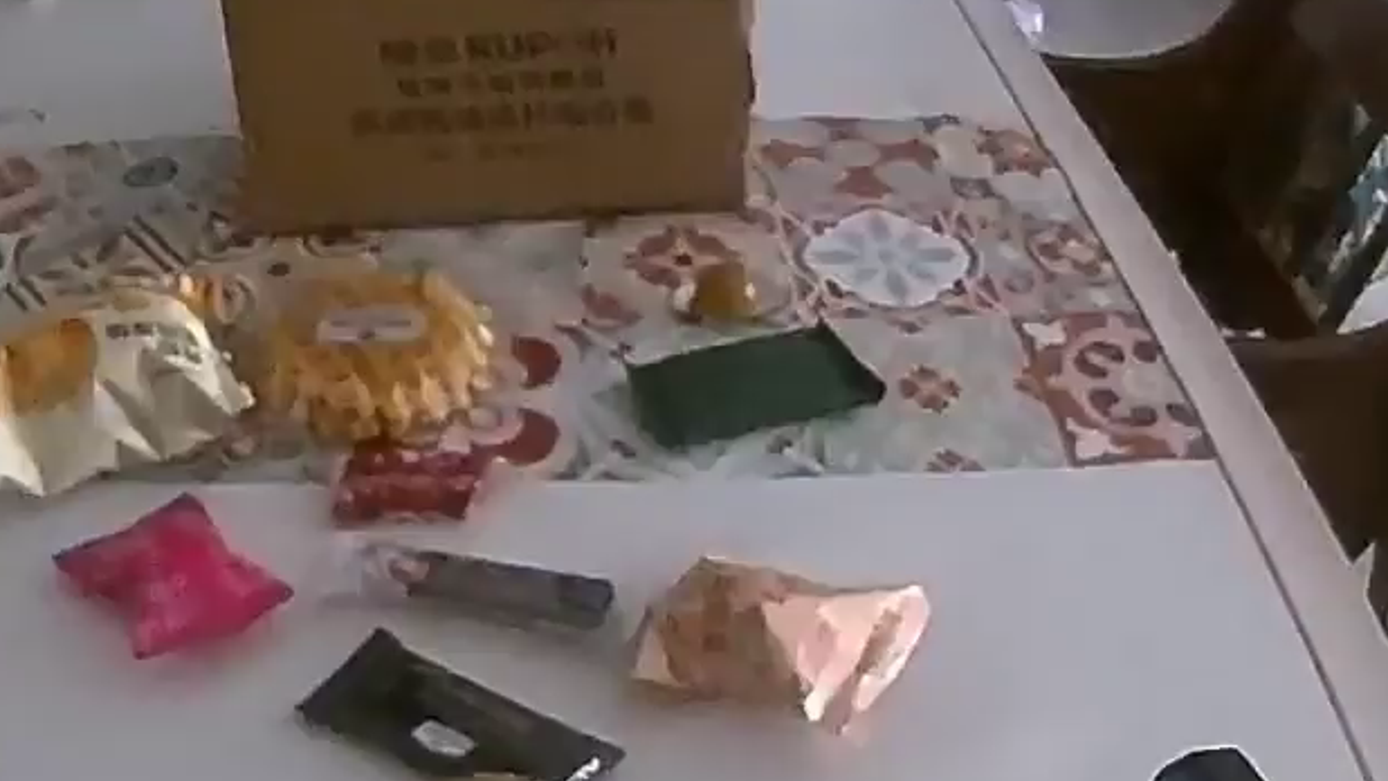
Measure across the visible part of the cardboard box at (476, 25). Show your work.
True span ≈ 22.5 cm
Edge pixels: (228, 38), (751, 11)
Span in the image = sqrt((751 - 228)^2 + (38 - 11)^2) = 524 px
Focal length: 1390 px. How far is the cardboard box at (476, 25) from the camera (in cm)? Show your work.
Depth = focal length * true span / span in the image = 1390 * 22.5 / 524 = 59.7 cm
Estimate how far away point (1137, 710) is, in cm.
39.1
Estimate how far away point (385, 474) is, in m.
0.474
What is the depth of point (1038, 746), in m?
0.384
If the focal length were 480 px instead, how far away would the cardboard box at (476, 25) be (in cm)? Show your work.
Depth = focal length * true span / span in the image = 480 * 22.5 / 524 = 20.6 cm
